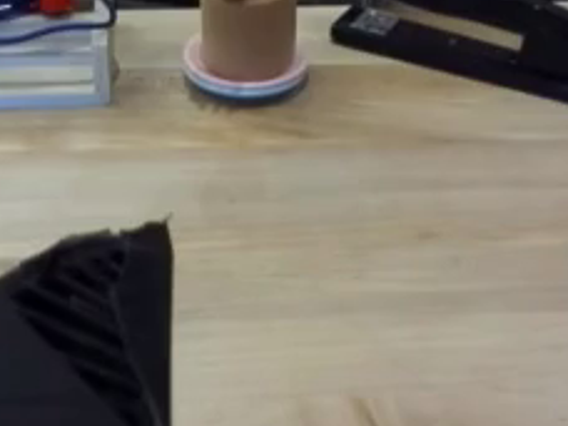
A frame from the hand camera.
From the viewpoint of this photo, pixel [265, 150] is 51.9cm away.
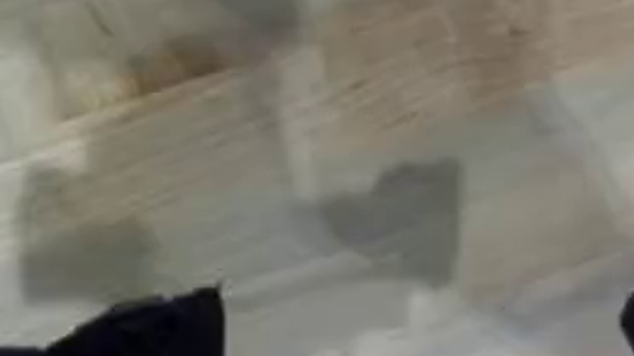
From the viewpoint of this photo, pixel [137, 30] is 36.8cm away.
